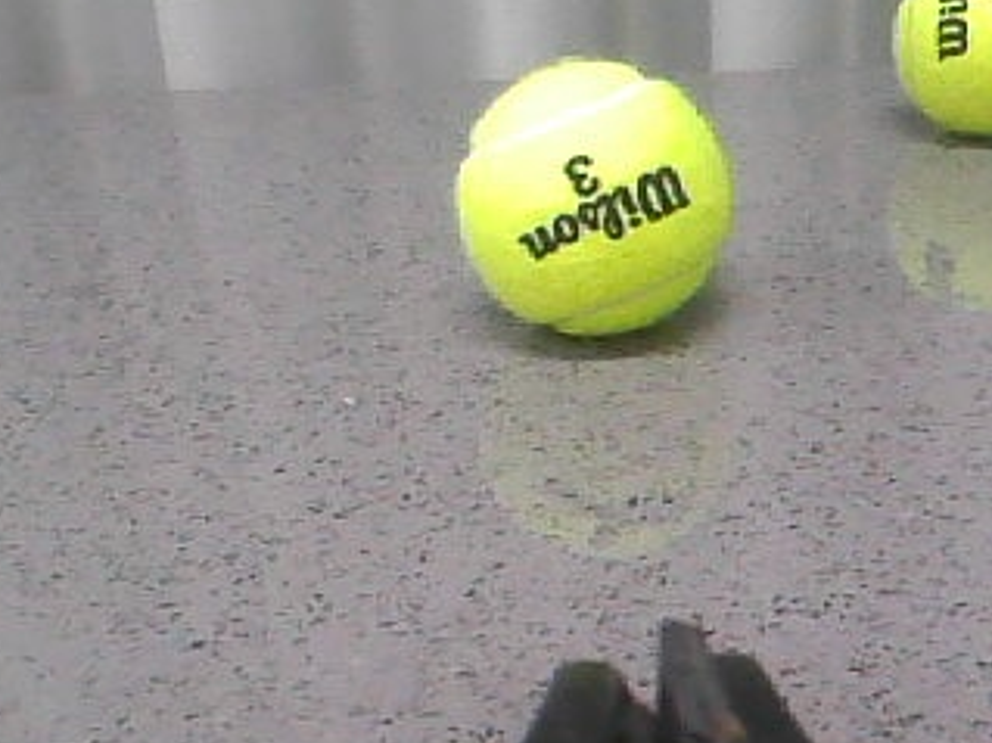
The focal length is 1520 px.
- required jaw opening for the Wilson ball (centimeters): 6.6
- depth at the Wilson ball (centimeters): 35.7
